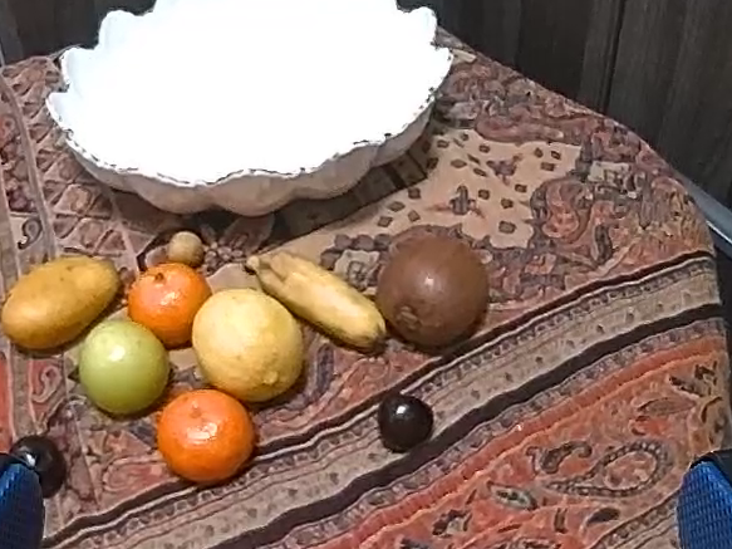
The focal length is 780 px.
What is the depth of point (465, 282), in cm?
40.3
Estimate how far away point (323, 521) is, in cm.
34.1
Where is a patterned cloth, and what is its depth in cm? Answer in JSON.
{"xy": [473, 520], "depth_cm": 33.5}
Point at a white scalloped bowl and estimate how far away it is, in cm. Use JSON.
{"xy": [249, 108], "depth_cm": 59.7}
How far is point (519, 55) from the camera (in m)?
0.72
